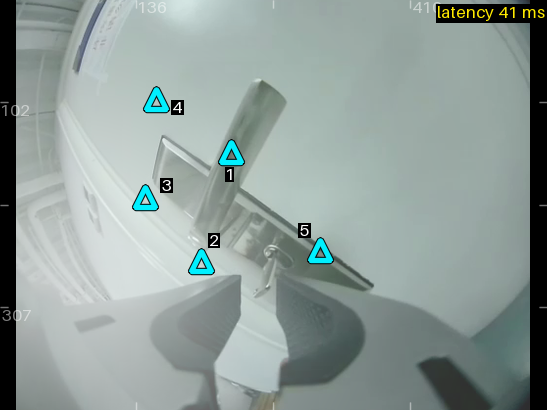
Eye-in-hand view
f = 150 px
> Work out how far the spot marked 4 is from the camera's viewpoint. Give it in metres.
0.133 metres
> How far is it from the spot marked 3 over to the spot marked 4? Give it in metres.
0.157 metres
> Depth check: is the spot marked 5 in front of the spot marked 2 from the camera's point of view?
Yes
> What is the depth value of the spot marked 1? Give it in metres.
0.080 metres
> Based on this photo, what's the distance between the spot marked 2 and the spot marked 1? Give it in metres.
0.201 metres
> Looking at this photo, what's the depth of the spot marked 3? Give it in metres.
0.196 metres
